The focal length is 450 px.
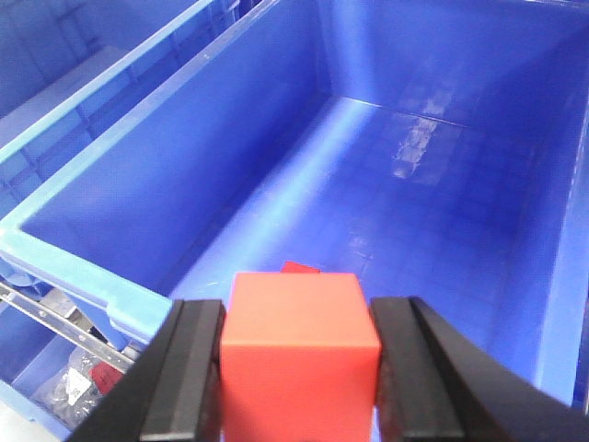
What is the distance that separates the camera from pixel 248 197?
52.8 cm

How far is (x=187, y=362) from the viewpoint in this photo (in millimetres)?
86

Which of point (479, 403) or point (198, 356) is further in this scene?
point (198, 356)

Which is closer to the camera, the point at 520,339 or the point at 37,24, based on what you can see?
the point at 520,339

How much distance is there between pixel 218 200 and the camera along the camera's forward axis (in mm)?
509

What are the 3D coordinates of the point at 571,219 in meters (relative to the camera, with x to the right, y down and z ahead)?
(0.171, 0.009, 0.283)

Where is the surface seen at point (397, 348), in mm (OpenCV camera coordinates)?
(20, 28, 89)

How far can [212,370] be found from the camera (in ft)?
0.282

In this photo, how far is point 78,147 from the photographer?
0.429 meters

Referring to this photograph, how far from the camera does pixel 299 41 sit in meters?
0.569

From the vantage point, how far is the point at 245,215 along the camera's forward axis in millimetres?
510

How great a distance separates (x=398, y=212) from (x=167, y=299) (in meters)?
0.308

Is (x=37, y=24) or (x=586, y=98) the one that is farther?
(x=37, y=24)

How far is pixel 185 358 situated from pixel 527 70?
0.531 m

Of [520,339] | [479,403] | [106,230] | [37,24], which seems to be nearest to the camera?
[479,403]

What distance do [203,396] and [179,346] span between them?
0.017 m

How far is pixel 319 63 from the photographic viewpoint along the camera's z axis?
62.3 centimetres

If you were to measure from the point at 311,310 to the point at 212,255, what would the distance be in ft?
1.258

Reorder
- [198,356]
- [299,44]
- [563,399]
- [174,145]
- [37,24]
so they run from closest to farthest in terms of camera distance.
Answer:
[198,356], [563,399], [174,145], [299,44], [37,24]

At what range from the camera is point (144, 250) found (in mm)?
426

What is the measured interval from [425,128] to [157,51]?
1.115 ft

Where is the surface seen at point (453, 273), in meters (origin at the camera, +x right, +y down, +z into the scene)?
(0.153, 0.065, 0.439)

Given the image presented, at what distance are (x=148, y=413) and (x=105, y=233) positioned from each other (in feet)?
1.094
